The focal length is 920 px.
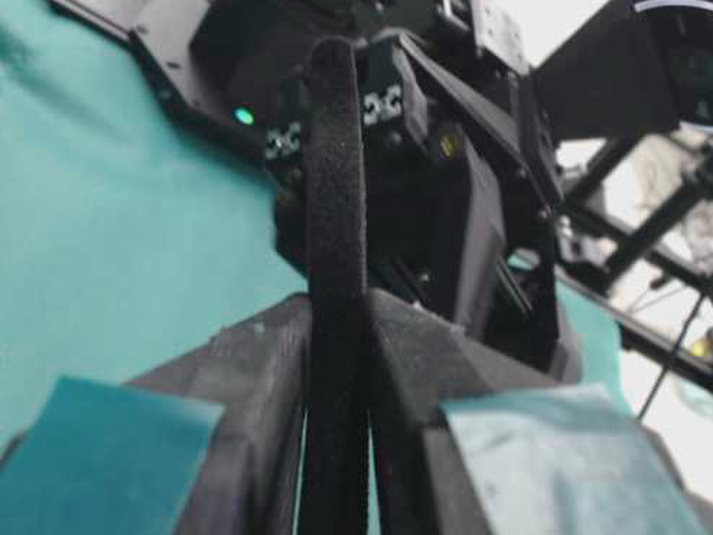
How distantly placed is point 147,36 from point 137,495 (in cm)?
61.9

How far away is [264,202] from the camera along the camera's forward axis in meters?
0.642

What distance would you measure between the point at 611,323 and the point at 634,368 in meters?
0.052

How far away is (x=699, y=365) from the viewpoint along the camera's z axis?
86.3 centimetres

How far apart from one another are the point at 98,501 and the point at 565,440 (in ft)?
0.131

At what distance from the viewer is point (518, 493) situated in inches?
2.90

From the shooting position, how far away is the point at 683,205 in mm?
878

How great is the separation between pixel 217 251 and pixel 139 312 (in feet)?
0.298

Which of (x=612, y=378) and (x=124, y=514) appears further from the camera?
(x=612, y=378)

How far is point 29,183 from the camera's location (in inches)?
20.51

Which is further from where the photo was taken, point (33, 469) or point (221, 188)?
point (221, 188)

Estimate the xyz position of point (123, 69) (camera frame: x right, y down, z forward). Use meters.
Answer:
(-0.163, -0.138, 0.635)

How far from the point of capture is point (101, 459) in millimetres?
76

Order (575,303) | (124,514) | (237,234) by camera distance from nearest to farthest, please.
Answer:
1. (124,514)
2. (237,234)
3. (575,303)

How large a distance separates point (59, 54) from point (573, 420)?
0.587m

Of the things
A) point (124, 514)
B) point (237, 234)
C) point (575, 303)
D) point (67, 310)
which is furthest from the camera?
point (575, 303)

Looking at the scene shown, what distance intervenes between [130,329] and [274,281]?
0.413ft

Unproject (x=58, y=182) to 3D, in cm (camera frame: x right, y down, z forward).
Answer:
(-17.6, -5.1, 53.6)

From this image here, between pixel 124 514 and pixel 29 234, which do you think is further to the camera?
pixel 29 234

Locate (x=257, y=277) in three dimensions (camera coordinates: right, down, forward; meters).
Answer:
(-0.063, 0.006, 0.581)

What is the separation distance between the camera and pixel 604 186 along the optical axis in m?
1.004

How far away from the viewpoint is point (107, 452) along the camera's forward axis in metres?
0.078

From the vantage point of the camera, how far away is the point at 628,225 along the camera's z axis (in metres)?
0.981
